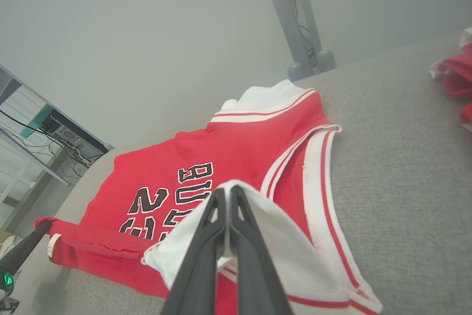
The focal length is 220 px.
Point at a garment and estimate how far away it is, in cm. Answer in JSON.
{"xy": [261, 129], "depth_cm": 25.9}
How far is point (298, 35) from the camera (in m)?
0.523
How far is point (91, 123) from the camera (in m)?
0.938
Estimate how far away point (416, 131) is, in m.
0.171
